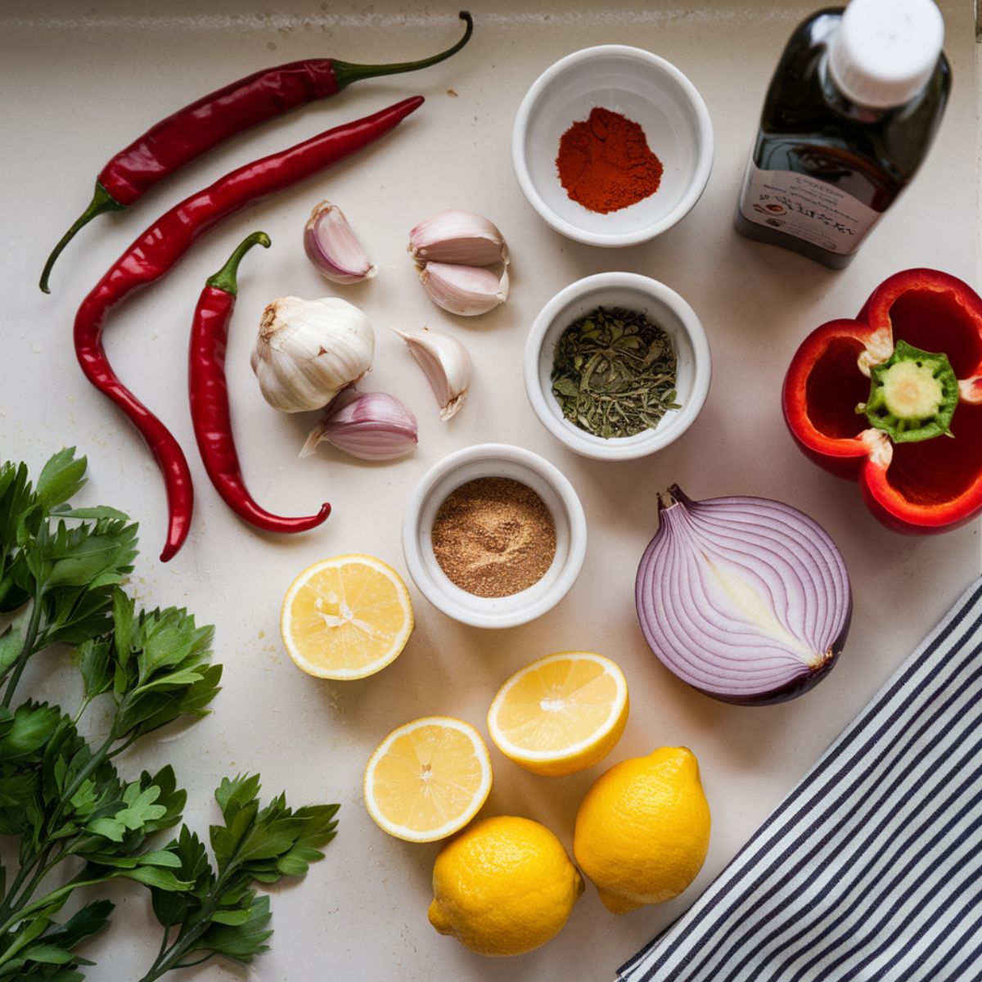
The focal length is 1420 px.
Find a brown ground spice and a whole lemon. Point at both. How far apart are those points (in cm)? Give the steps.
Brown ground spice: at (494, 537), depth ≈ 63.4 cm
Whole lemon: at (643, 829), depth ≈ 60.0 cm
Difference across the image ≈ 13.7 cm
Depth difference = 63.4 - 60.0 = 3.4 cm
Straight-line distance = sqrt(difference across the image^2 + depth difference^2) = sqrt(13.7^2 + 3.4^2) = 14.1 cm
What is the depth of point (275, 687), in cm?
66.1
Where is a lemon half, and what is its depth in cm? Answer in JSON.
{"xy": [560, 713], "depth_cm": 62.4}
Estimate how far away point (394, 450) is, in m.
0.652
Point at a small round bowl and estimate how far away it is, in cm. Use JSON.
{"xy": [635, 101], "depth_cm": 64.0}
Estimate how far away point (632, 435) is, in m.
0.629
